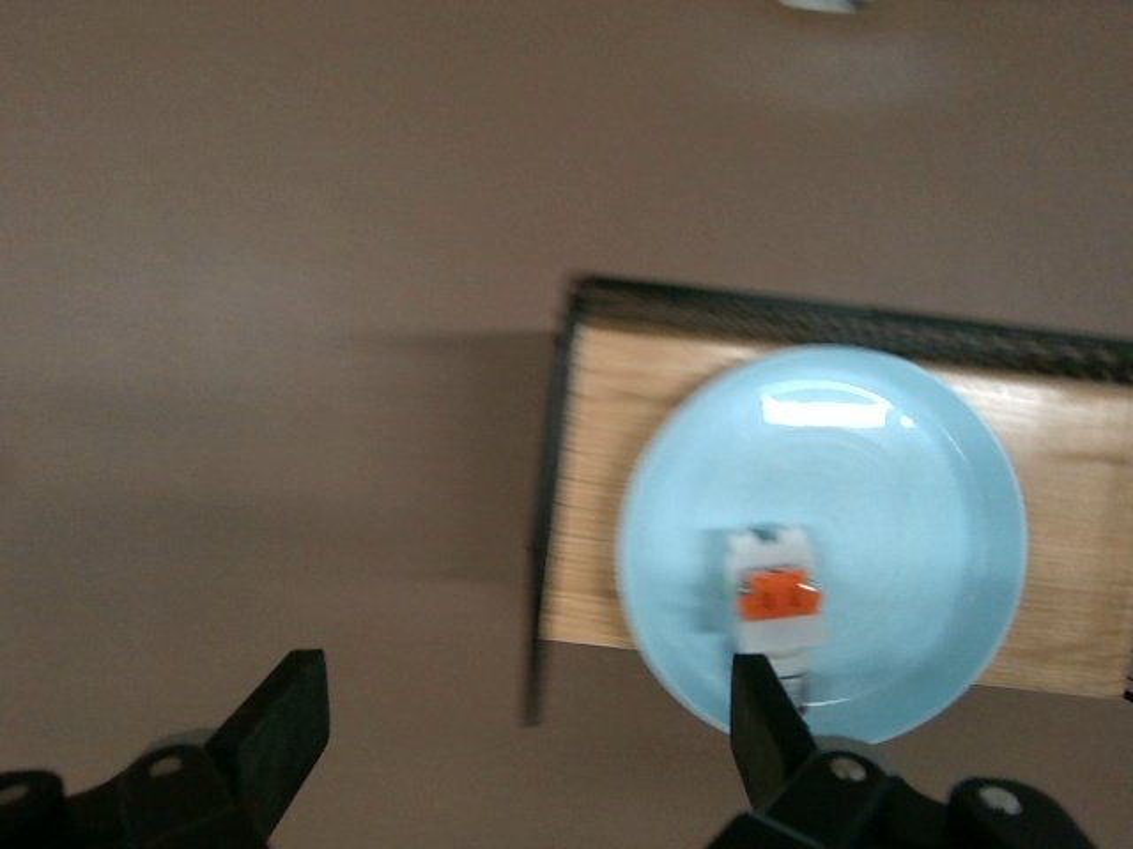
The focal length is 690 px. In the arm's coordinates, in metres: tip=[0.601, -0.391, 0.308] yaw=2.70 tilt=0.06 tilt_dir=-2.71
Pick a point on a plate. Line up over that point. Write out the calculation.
Plate: pixel (886, 513)
Where the gripper would land: (541, 501)
Gap right in the image ≈ 0.165 m
Gap up in the image ≈ 0.013 m
Image right, in the arm's axes = (cos(yaw), sin(yaw)) = (cos(2.70), sin(2.70)) = (-0.904, 0.427)
Image up, in the arm's axes = (-sin(yaw), cos(yaw)) = (-0.427, -0.904)
Move = gap right × image right + gap up × image up = 0.165 × (-0.904, 0.427) + 0.013 × (-0.427, -0.904) = (-0.155, 0.059) m
Goal = tip + move = (0.601, -0.391) + (-0.155, 0.059) = (0.446, -0.332) m
Length of the move = √((-0.155)² + 0.059²) = 0.166 m
Lined up to begin with (within 0.02 m)? 0.166 ≥ 0.02, so no
